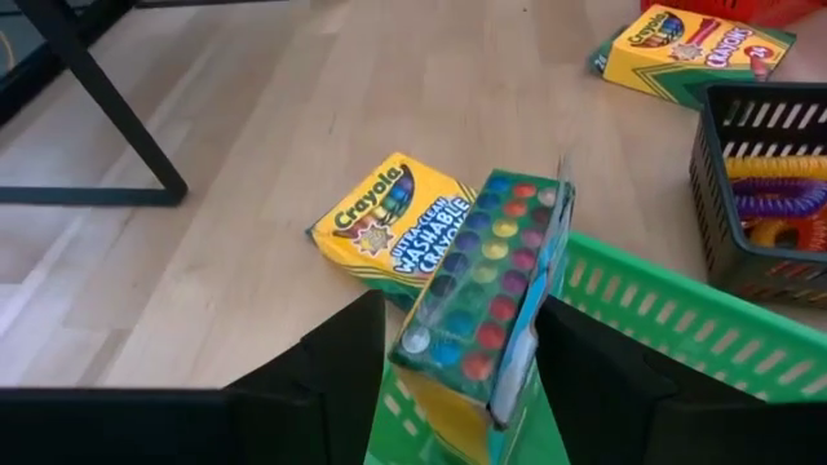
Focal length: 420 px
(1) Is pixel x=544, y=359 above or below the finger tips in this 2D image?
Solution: In the 2D image, pixel x=544, y=359 is below the finger tips.
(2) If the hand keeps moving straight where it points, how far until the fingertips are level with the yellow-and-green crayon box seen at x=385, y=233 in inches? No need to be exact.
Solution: About 5 inches along the axis.
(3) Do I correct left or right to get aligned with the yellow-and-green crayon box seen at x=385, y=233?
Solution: Looks like left.
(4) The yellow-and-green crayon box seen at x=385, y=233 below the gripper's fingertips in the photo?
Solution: No.
